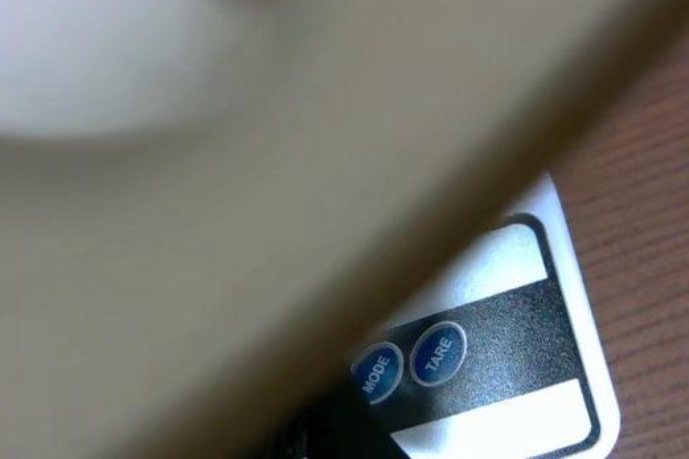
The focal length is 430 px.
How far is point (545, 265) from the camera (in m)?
0.090
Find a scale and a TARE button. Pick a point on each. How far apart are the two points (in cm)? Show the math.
Scale: at (482, 378), depth ≈ 9.3 cm
TARE button: at (438, 355), depth ≈ 9.3 cm
Difference across the image ≈ 1.1 cm
Depth difference = 9.3 - 9.3 = 0.0 cm
Straight-line distance = √(difference across the image² + depth difference²) = √(1.1² + 0.0²) = 1.1 cm
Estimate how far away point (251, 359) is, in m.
0.094
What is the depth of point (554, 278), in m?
0.090
